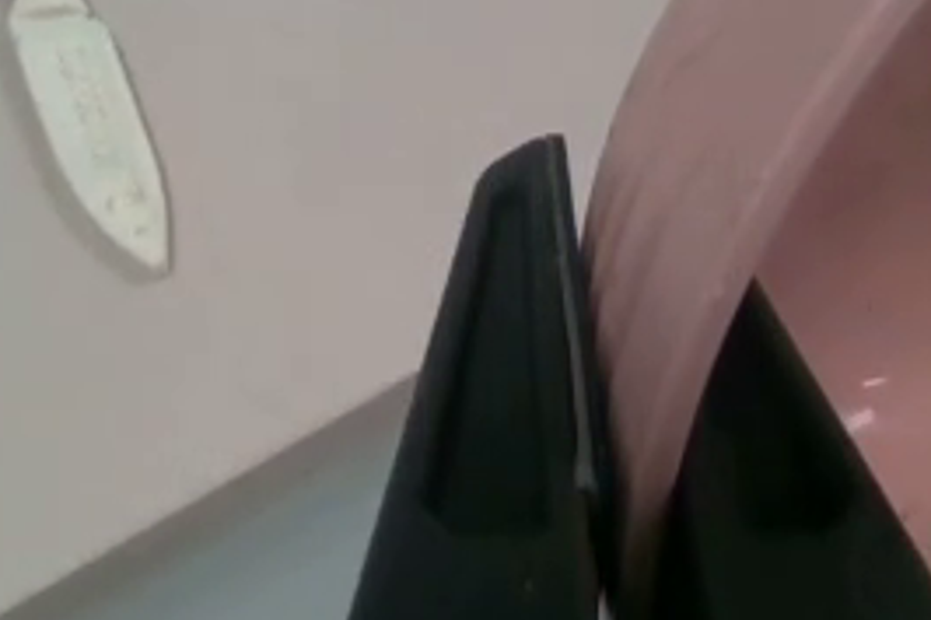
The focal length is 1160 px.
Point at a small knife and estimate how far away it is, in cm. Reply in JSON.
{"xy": [68, 50], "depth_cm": 32.0}
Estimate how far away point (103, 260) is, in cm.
28.3
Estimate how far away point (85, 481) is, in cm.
24.5
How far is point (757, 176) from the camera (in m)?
0.072
